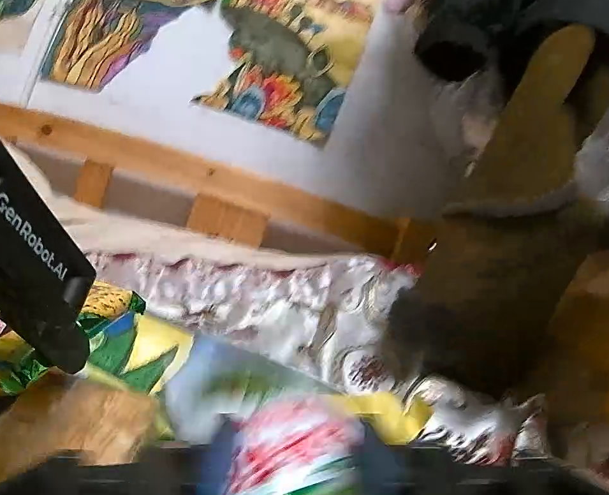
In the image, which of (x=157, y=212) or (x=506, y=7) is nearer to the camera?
(x=506, y=7)

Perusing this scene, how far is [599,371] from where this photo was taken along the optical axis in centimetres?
33.5

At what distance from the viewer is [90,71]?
0.722 meters

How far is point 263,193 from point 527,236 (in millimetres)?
455

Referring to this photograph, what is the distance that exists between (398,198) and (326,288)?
30.8cm

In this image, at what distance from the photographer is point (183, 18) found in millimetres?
737

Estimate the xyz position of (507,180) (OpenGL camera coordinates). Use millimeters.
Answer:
(165, 58, -364)

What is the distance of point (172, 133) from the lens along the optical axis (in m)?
0.758

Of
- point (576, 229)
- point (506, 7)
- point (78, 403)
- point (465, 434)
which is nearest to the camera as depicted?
point (78, 403)

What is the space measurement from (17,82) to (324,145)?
559 mm

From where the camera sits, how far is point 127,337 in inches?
13.79

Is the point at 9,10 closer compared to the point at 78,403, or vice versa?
the point at 78,403

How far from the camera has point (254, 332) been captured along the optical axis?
0.453 metres

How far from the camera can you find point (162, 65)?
74.2cm

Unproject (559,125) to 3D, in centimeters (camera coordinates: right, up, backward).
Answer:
(21.5, 10.9, -35.7)

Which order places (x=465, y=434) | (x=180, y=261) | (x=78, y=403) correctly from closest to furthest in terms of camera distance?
1. (x=78, y=403)
2. (x=465, y=434)
3. (x=180, y=261)

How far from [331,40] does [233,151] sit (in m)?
0.260

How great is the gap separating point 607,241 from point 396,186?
0.454 metres

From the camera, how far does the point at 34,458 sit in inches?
6.79

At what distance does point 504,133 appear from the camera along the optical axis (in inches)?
15.37

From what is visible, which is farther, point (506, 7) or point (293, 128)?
point (293, 128)

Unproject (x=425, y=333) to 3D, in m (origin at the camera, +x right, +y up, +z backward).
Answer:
(0.101, -0.070, -0.384)

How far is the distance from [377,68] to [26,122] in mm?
592
